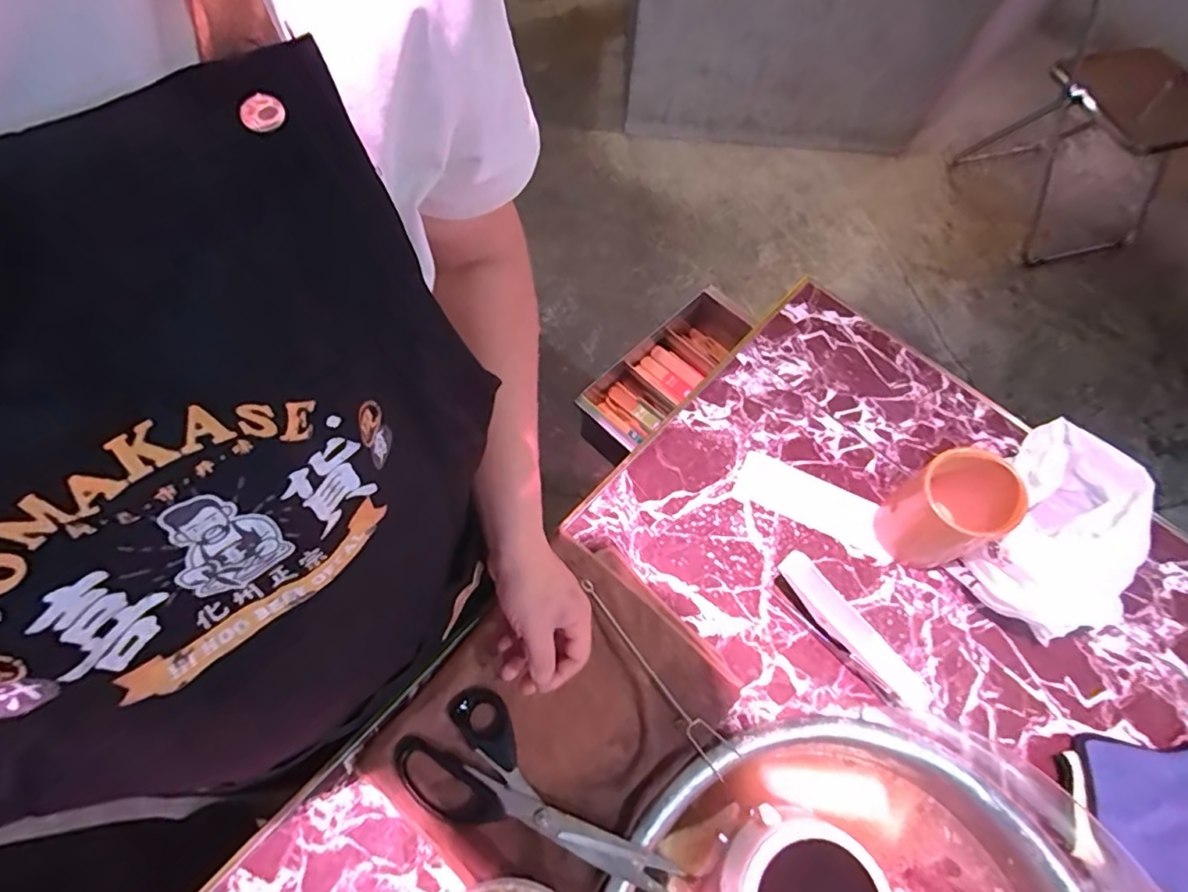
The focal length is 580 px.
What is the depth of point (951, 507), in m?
0.526
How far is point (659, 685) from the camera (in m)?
0.537
